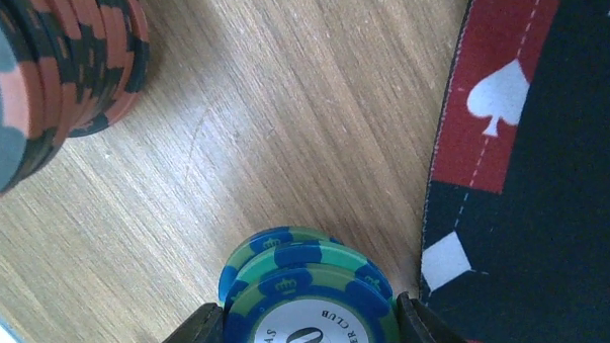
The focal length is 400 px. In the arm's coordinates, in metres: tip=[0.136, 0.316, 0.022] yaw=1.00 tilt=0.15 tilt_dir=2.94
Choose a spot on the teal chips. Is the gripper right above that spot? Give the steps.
Teal chips: at (308, 342)
Spot straight below the gripper: (311, 322)
Gap right in the picture ≈ 0.000 m
Gap up in the picture ≈ 0.004 m
Picture right, in the arm's axes = (cos(yaw), sin(yaw)) = (cos(1.00), sin(1.00)) = (0.540, 0.841)
Picture up, in the arm's axes = (-sin(yaw), cos(yaw)) = (-0.841, 0.540)
Move = gap right * picture right + gap up * picture up = 0.000 * (0.540, 0.841) + 0.004 * (-0.841, 0.540) = (-0.003, 0.002) m
New position = tip + move = (0.136, 0.316) + (-0.003, 0.002) = (0.133, 0.318) m
Length of the move = sqrt((-0.003)^2 + 0.002^2) = 0.004 m
Lined up (within 0.02 m)? 0.004 < 0.02, so yes
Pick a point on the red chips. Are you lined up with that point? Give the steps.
Red chips: at (55, 55)
Spot straight below the gripper: (311, 322)
Gap right in the picture ≈ -0.036 m
Gap up in the picture ≈ 0.063 m
Picture right, in the arm's axes = (cos(yaw), sin(yaw)) = (cos(1.00), sin(1.00)) = (0.540, 0.841)
Picture up, in the arm's axes = (-sin(yaw), cos(yaw)) = (-0.841, 0.540)
Move = gap right * picture right + gap up * picture up = -0.036 * (0.540, 0.841) + 0.063 * (-0.841, 0.540) = (-0.072, 0.004) m
New position = tip + move = (0.136, 0.316) + (-0.072, 0.004) = (0.064, 0.320) m
Length of the move = sqrt((-0.072)^2 + 0.004^2) = 0.072 m
Lined up (within 0.02 m)? 0.072 >= 0.02, so no
